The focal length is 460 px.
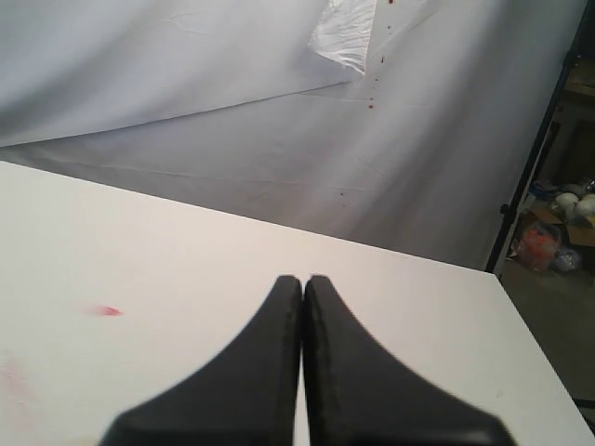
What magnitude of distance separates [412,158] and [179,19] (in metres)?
0.690

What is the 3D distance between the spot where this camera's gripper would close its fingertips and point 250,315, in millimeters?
379

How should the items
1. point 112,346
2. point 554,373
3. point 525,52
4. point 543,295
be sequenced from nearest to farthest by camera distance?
point 112,346 → point 554,373 → point 525,52 → point 543,295

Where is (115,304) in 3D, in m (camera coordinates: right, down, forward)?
(-0.179, 0.099, 0.458)

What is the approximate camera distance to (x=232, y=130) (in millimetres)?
1223

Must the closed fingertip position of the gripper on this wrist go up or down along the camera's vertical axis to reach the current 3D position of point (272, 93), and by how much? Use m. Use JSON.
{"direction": "up", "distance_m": 0.321}

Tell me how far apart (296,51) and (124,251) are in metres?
0.759

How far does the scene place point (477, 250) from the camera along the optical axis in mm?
1342

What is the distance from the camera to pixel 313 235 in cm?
70.6

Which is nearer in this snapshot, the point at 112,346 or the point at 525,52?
the point at 112,346

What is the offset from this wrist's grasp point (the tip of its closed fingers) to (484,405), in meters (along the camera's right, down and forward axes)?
(0.176, 0.156, 0.317)

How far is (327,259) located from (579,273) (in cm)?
267.1

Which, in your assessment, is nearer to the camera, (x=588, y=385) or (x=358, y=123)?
(x=358, y=123)

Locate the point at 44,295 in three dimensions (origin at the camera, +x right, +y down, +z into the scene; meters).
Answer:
(-0.244, 0.088, 0.447)

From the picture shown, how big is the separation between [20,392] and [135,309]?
12.8cm

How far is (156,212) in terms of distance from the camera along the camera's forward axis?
663mm

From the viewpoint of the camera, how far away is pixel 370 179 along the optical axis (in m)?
1.269

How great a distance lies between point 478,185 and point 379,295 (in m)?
0.814

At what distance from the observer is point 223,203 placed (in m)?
1.291

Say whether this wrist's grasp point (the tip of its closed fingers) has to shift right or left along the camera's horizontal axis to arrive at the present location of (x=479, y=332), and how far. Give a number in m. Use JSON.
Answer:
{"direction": "right", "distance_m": 0.217}

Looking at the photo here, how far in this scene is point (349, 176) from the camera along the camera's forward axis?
126.5 cm

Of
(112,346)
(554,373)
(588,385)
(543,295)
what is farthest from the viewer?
(543,295)

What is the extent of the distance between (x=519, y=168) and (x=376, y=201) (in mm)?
392

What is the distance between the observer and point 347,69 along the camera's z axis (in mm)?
1148

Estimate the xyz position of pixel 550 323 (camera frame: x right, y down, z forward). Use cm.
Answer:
(118.7, 55.6, 215.9)

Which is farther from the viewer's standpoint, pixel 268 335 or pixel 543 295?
pixel 543 295

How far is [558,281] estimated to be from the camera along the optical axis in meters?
2.616
